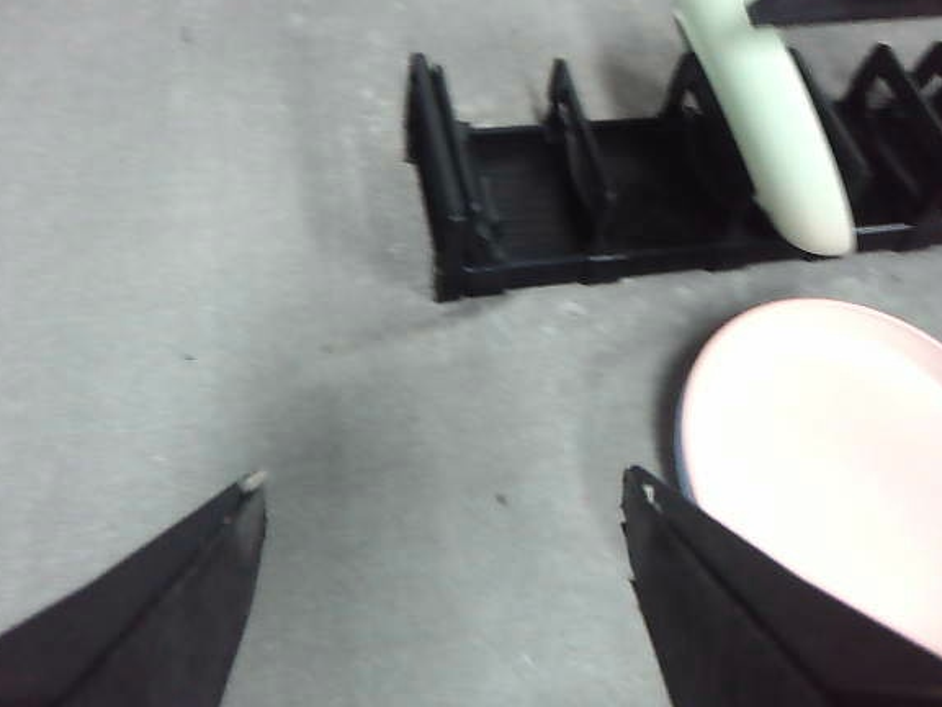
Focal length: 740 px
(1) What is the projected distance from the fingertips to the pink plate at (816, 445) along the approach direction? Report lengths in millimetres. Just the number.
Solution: 248
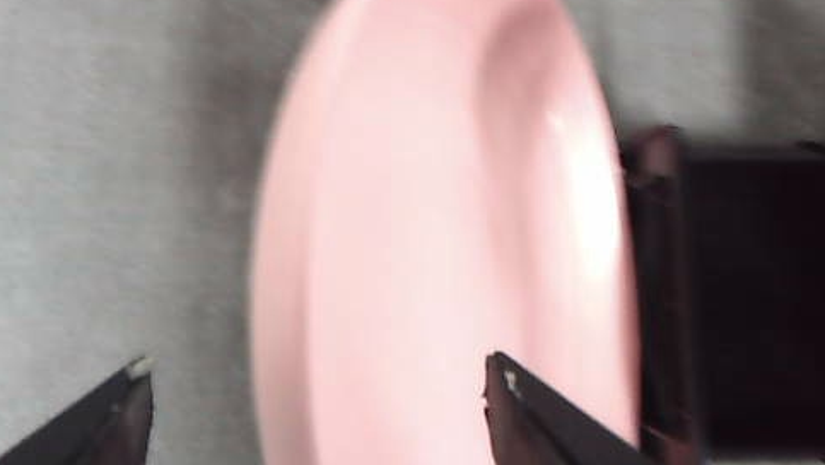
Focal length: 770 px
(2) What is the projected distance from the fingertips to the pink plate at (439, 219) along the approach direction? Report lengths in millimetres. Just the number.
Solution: 122
